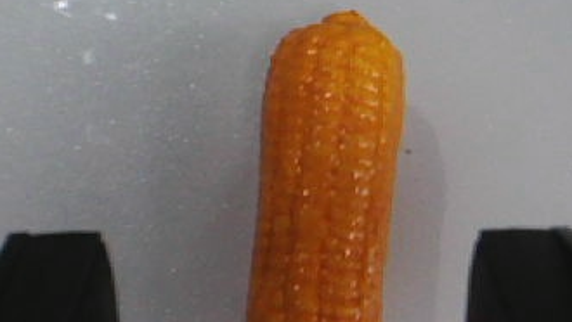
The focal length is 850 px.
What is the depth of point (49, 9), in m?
0.319
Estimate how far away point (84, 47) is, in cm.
31.2
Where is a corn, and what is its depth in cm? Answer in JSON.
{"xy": [335, 77], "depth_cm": 25.4}
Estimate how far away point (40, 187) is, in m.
0.296
